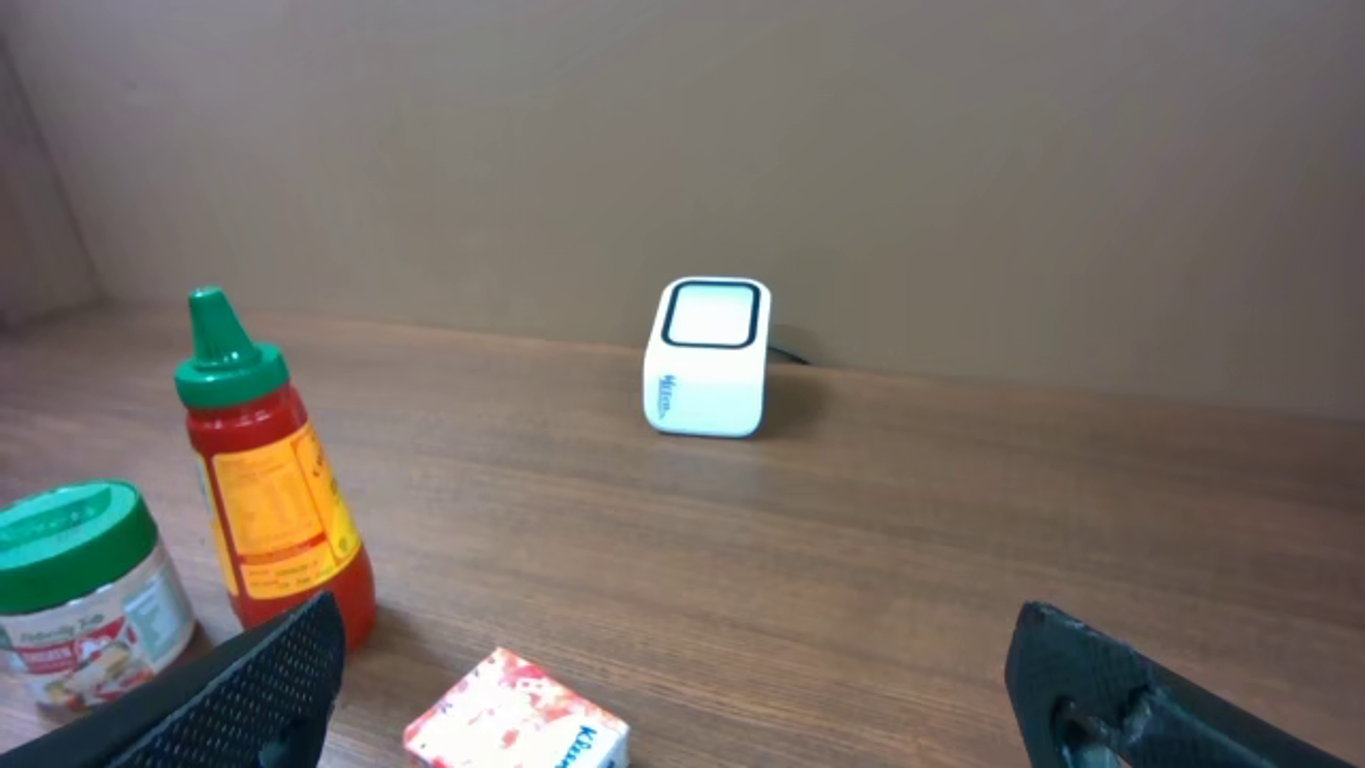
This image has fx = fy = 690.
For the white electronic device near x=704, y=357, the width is 88 mm.
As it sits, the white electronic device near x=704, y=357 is 87 mm tall.
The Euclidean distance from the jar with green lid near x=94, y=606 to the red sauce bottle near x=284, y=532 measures 86 mm.
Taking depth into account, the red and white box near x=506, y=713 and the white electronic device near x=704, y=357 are 296 mm apart.
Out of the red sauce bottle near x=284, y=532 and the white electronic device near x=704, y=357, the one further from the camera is the white electronic device.
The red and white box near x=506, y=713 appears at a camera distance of 273 mm.
